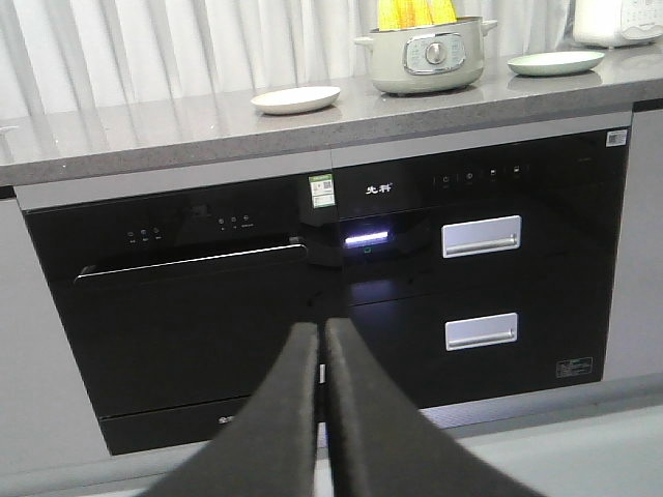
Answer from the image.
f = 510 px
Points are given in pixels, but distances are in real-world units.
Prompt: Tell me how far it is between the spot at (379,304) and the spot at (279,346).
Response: Taking depth into account, the spot at (379,304) and the spot at (279,346) are 9.3 in apart.

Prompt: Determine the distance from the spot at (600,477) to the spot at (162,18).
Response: The segment joining the spot at (600,477) and the spot at (162,18) has a length of 61.6 in.

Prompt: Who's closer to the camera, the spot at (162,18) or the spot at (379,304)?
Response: For the spot at (162,18) versus the spot at (379,304), closer to the camera is the spot at (379,304).

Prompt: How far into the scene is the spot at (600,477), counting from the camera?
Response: The distance between the lens and the spot at (600,477) is 44.6 in.

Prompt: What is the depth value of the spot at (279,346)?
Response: The range from the camera to the spot at (279,346) is 44.5 in.

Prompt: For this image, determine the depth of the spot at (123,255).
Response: The spot at (123,255) sits 40.1 in from the camera.

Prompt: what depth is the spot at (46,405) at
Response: From the lens, the spot at (46,405) is about 44.4 in away.

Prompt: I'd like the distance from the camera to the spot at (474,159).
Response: Measured from the camera, the spot at (474,159) is 39.6 in away.

